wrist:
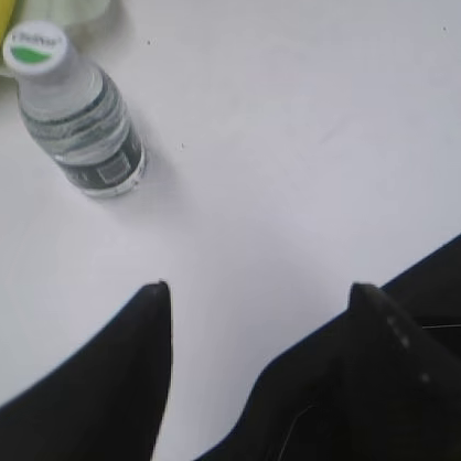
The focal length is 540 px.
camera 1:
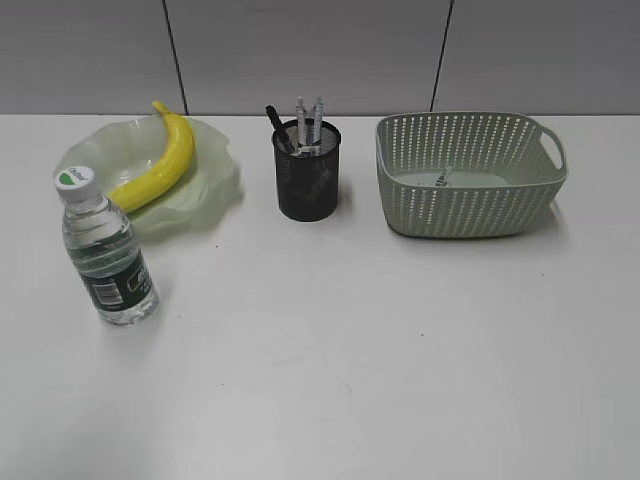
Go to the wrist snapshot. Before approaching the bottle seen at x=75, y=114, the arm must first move ten centimetres to the left and zero centimetres up.
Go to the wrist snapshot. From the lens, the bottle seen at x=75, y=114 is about thirty centimetres away.
